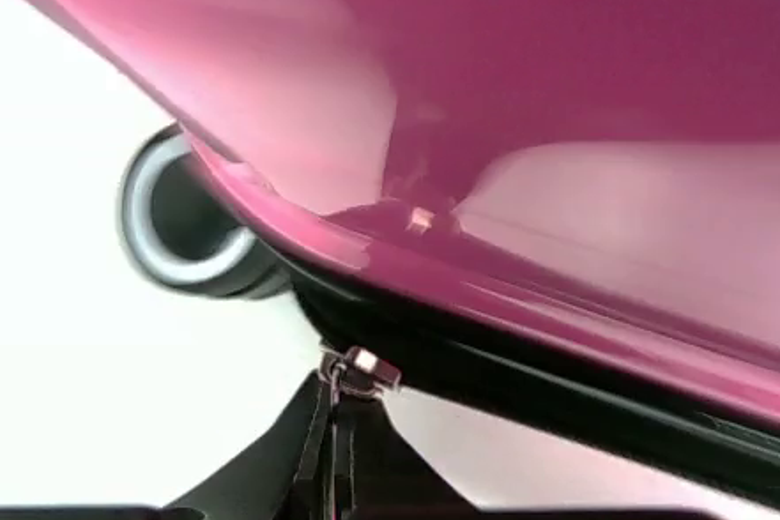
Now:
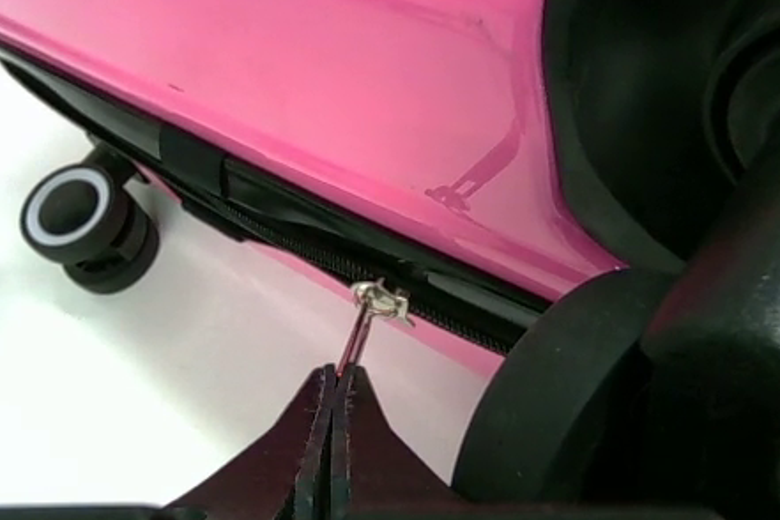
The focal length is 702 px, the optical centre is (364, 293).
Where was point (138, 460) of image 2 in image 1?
[122, 325]
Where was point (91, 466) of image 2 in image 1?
[65, 325]
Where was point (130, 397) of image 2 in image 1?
[106, 243]
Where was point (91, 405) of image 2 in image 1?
[59, 248]
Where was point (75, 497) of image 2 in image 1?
[50, 361]
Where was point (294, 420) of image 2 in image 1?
on the gripper
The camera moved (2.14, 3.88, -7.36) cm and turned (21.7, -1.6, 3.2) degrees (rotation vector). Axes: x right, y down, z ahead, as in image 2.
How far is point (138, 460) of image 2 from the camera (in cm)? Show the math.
Match in image 1: (122, 325)
Lens distortion: small
Without the rotation = (122, 325) rotated by (-21.7, 1.6, -3.2) degrees = (131, 623)
Parallax in y = 623 - 460 = 163 px
Pixels from centre = 623 - 293 = 330 px
Depth = (focal length * move down - pixels from centre * move ahead) / parallax = (702 * 3.88 - 330 * (-7.36)) / 163 = (2723.76 - (-2428.8)) / 163 = 5152.56 / 163 = 31.6 cm
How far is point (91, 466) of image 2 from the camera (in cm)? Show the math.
Match in image 1: (65, 325)
Lens distortion: small
Without the rotation = (65, 325) rotated by (-21.7, 1.6, -3.2) degrees = (70, 626)
Parallax in y = 626 - 466 = 160 px
Pixels from centre = 626 - 293 = 333 px
Depth = (focal length * move down - pixels from centre * move ahead) / parallax = (702 * 3.88 - 333 * (-7.36)) / 160 = (2723.76 - (-2450.88)) / 160 = 5174.64 / 160 = 32.3 cm
